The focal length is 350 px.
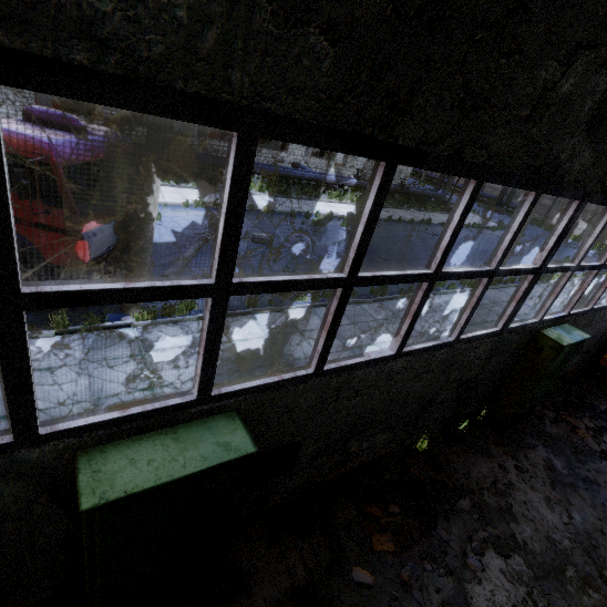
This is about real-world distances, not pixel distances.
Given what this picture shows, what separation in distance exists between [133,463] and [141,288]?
1.43 meters

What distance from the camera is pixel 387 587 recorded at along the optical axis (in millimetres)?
4849

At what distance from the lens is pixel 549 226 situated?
4065cm

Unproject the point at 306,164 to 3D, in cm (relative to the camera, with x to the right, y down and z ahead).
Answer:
(21, -1171, 2934)

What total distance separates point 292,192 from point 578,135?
70.4ft

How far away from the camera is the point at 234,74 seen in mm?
1885

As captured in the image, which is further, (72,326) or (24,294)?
(72,326)

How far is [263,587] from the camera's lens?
176 inches

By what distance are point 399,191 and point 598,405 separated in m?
23.8

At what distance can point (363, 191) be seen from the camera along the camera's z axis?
31.9 meters

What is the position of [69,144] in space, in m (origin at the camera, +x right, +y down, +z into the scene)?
(-4.24, -2.89, 6.17)

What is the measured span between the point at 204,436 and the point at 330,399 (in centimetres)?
171

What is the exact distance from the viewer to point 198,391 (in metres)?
3.14

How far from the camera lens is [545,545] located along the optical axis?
603 cm

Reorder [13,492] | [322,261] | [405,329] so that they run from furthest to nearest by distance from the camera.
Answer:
[322,261], [405,329], [13,492]

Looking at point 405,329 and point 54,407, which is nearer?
point 405,329

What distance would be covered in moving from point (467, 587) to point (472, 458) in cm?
252

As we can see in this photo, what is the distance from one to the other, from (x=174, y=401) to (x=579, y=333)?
8166 mm

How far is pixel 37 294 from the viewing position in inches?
78.7

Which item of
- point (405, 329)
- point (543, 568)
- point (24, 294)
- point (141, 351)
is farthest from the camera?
point (141, 351)

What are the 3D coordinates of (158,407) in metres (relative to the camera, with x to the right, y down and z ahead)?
(-1.23, 0.87, 2.99)

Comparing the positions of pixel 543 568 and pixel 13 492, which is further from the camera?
pixel 543 568

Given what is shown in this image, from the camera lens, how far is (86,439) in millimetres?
2715
